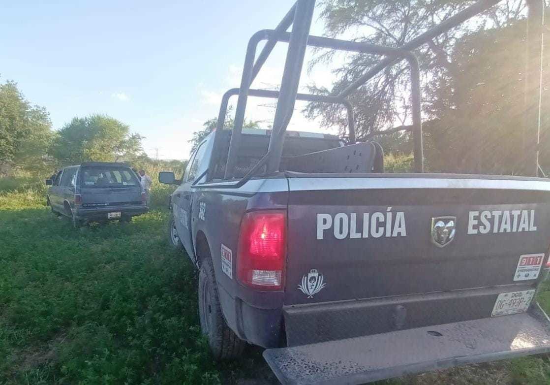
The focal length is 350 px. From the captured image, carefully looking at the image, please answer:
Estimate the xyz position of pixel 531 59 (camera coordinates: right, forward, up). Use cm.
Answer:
(202, 276, 105)

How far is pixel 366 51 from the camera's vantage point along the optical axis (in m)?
3.19

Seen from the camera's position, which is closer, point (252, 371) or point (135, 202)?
point (252, 371)

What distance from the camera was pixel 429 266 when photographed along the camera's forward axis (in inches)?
81.3

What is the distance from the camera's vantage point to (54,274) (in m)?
5.06

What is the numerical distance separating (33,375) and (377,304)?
2.72m

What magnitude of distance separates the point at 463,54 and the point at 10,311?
34.5 ft

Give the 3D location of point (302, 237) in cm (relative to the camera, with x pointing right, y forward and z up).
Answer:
(14, 181, -23)

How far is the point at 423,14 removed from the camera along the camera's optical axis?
993cm

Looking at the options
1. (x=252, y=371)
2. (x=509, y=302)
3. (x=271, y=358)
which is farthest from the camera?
(x=252, y=371)

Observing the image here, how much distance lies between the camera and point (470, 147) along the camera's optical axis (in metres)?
8.72

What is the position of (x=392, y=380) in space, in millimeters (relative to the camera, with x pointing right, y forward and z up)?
(831, 2477, -1327)

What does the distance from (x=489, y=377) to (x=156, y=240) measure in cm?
583

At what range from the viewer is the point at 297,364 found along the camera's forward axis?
1749 millimetres

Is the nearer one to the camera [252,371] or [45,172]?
[252,371]

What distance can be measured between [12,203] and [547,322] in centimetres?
1950

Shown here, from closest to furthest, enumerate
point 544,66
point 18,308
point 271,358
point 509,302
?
point 271,358
point 509,302
point 18,308
point 544,66

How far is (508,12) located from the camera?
8.96 metres

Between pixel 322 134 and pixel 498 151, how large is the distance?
6.09 m

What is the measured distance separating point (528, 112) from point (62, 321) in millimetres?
4717

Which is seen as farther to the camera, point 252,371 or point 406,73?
point 406,73

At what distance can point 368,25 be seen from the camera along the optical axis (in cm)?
1073

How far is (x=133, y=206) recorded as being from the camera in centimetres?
897
